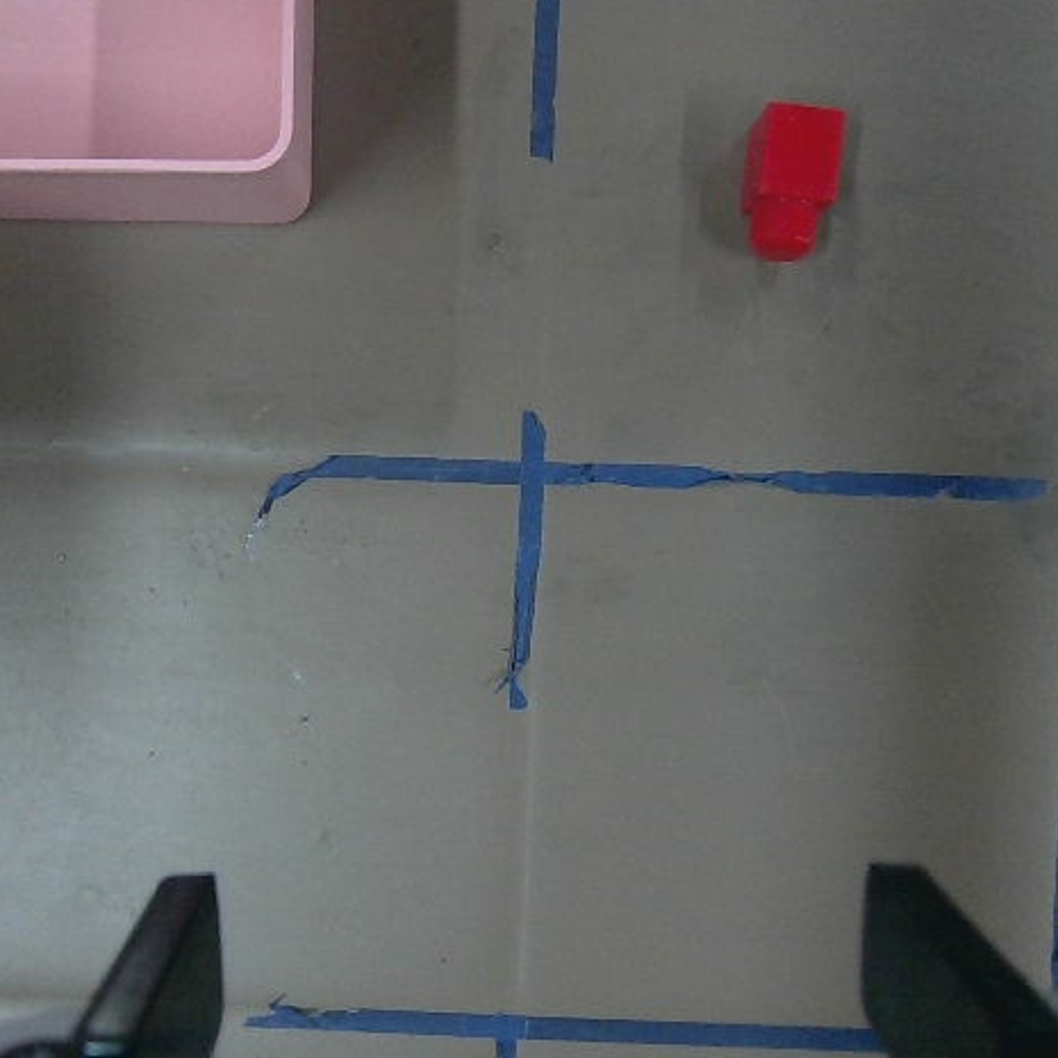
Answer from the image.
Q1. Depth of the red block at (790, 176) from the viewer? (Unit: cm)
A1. about 42.1 centimetres

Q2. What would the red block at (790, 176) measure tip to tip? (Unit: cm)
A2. about 6.1 centimetres

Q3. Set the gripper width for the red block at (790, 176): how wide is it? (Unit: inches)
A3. about 1.4 inches

